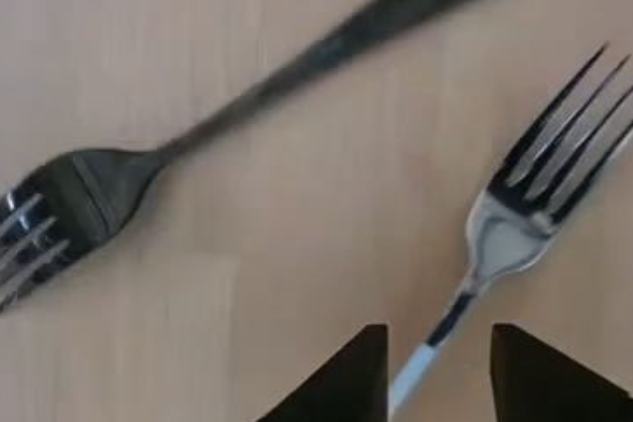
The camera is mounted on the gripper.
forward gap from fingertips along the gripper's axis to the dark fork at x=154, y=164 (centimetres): 4.5
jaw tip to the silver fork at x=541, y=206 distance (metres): 0.051
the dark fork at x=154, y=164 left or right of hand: left
